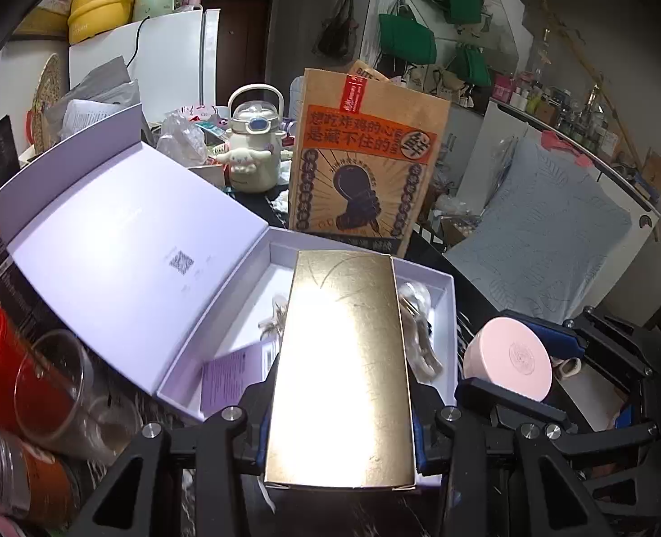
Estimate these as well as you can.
lens-to-open lilac box @ (449, 326) distance - 25.2 centimetres
sensor-to-purple card @ (231, 376) distance - 19.8 centimetres
the blue-grey pillow @ (542, 228) depth estimate - 62.3 centimetres
